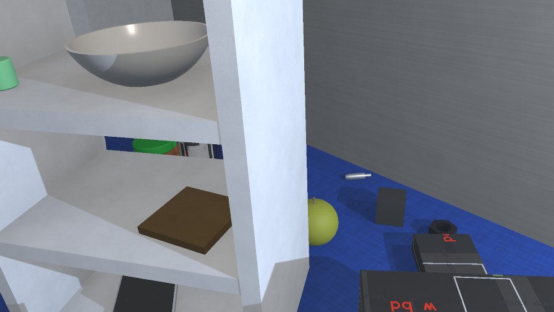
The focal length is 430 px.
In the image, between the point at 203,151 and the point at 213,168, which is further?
the point at 203,151

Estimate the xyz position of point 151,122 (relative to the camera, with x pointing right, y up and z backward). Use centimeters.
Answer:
(-8.3, 2.2, -28.5)

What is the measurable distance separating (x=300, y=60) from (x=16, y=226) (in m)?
0.314

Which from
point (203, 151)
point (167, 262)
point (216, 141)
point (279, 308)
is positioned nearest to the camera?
point (216, 141)

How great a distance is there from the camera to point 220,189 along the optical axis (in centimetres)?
45.2

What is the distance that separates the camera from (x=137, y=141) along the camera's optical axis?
0.691m

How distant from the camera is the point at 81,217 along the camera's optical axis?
420 mm

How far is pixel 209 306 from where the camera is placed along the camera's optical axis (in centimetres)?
48.5

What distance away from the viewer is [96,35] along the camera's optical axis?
37.3 cm

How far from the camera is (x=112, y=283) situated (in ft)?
1.727

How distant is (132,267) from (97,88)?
149mm

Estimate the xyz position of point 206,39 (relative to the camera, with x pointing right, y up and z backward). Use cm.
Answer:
(-5.5, 9.0, -33.5)

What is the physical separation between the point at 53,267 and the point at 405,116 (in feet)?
2.118

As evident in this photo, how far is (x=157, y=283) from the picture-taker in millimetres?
510

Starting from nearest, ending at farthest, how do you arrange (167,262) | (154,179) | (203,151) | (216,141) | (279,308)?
1. (216,141)
2. (167,262)
3. (279,308)
4. (154,179)
5. (203,151)

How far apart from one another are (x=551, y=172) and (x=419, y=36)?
306mm

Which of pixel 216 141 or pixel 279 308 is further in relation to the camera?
pixel 279 308

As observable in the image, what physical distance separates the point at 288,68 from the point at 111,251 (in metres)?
0.219

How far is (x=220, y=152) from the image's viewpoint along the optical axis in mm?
632

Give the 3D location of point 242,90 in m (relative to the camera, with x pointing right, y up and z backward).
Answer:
(-0.021, 0.040, -0.261)

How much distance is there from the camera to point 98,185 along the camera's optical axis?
472 millimetres

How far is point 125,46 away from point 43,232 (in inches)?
7.43
